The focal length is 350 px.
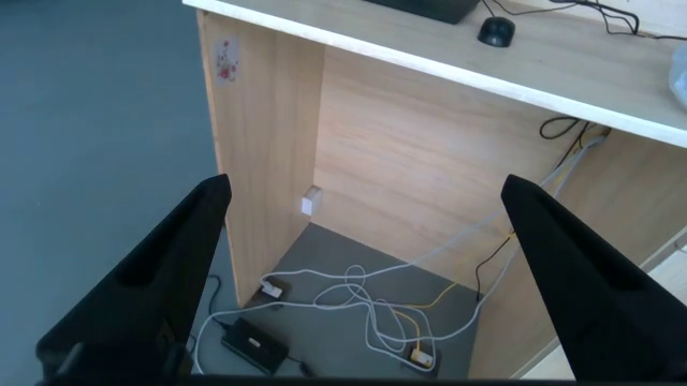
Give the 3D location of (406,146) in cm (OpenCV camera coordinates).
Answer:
(20.5, -16.4, 113.1)

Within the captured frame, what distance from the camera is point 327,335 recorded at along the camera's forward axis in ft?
3.96

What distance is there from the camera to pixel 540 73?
19.10 inches

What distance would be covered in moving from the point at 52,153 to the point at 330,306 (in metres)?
1.61

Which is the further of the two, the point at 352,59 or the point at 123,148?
the point at 123,148

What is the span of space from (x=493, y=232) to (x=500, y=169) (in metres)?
0.24

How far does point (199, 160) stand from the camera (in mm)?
1737

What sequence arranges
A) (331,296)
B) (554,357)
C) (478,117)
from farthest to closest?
(331,296) > (478,117) > (554,357)

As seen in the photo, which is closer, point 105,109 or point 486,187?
point 486,187

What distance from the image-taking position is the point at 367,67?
102.0cm

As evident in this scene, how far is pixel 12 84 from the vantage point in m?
1.98

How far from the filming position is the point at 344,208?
139.8 cm

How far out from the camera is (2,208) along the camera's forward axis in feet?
4.95

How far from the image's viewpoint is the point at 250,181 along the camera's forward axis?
35.40 inches

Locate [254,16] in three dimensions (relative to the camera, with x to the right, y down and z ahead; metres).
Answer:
(-0.115, -0.236, 0.452)

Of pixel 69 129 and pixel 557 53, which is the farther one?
pixel 69 129

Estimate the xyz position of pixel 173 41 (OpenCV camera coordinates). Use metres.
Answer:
(-1.176, -1.079, 2.395)

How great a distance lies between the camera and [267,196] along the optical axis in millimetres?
1034

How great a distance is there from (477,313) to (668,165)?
2.771 feet

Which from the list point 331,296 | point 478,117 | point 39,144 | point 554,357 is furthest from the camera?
point 39,144

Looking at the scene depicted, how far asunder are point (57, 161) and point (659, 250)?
226.2 cm

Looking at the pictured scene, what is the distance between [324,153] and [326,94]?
225 millimetres

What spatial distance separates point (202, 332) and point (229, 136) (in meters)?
0.78
